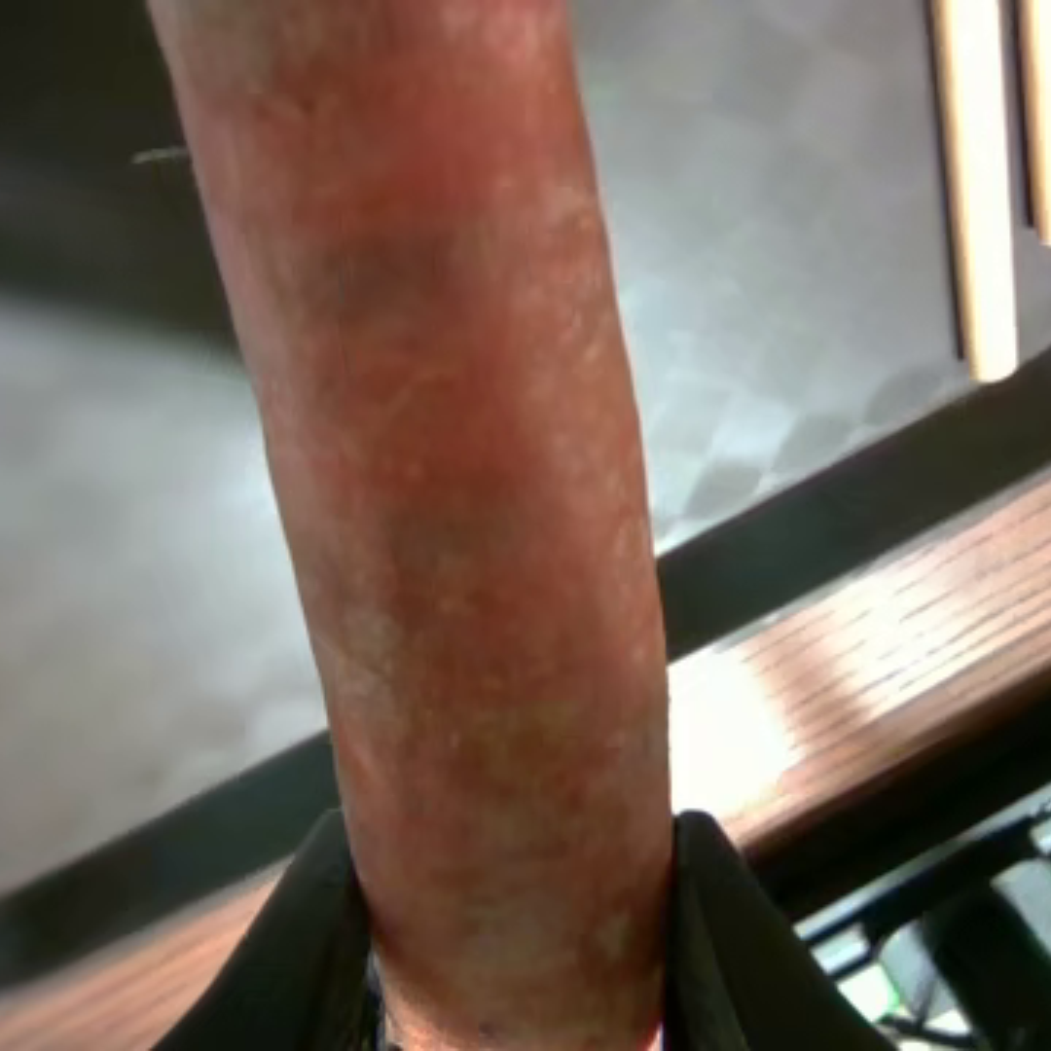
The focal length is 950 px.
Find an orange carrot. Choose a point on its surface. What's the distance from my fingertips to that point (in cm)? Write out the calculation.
Where the fingertips would meet: pixel (522, 861), depth ≈ 9.5 cm
Orange carrot: pixel (453, 439), depth ≈ 6.6 cm
Ahead = object depth - fingertip depth = 6.6 - 9.5 = -2.9 cm
Right of the fingertips ≈ -0.4 cm
Down from the fingertips ≈ -4.0 cm
Straight-line distance = sqrt(ahead^2 + right^2 + down^2) = sqrt((-2.9)^2 + (-0.4)^2 + (-4.0)^2) = 5.0 cm
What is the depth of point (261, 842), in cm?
16.8
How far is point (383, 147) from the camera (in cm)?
6.0
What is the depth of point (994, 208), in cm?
14.3
